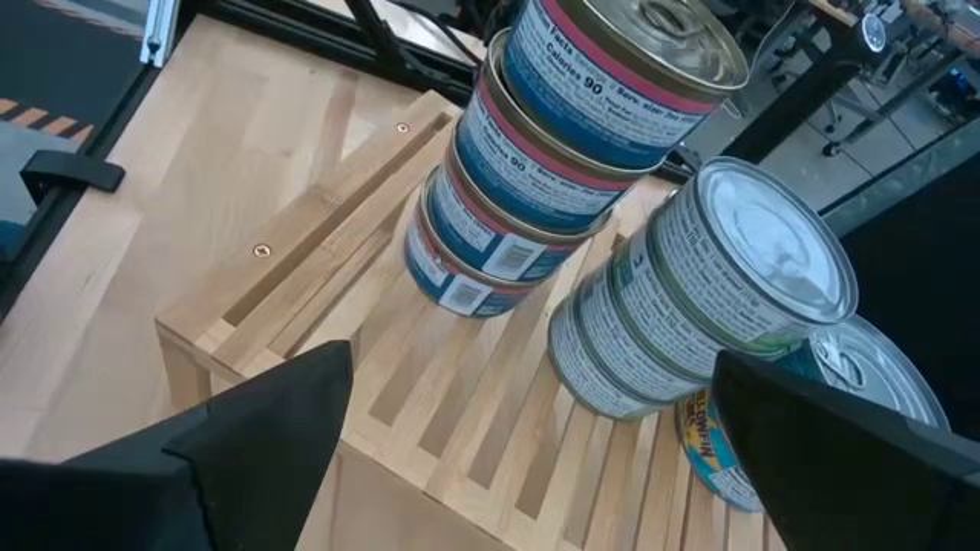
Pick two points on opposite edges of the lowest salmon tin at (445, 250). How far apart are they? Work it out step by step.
Real span ≈ 6.7 cm
Endpoints: (415, 215), (499, 312)
Span in the image = sqrt((499 - 415)^2 + (312 - 215)^2) = 128 px
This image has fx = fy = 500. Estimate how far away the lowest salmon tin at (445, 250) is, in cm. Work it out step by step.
Distance from the camera = focal length * real span / span in the image = 500 * 6.7 / 128 = 26.2 cm
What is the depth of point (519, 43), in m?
0.170
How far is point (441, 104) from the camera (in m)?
0.365
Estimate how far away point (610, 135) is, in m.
0.168
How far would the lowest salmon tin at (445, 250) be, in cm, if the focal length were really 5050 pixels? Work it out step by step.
Distance from the camera = focal length * real span / span in the image = 5050 * 6.7 / 128 = 264.3 cm
